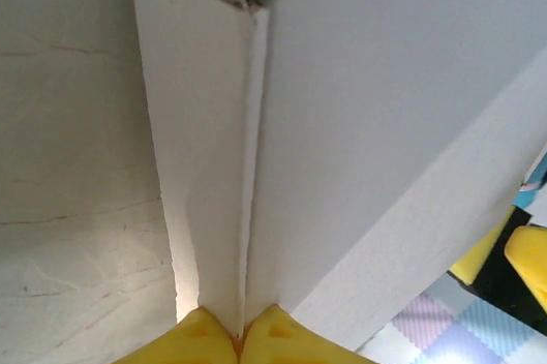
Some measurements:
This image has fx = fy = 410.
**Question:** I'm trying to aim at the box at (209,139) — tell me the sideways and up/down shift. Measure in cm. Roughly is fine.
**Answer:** Left 0 cm, up 5 cm.

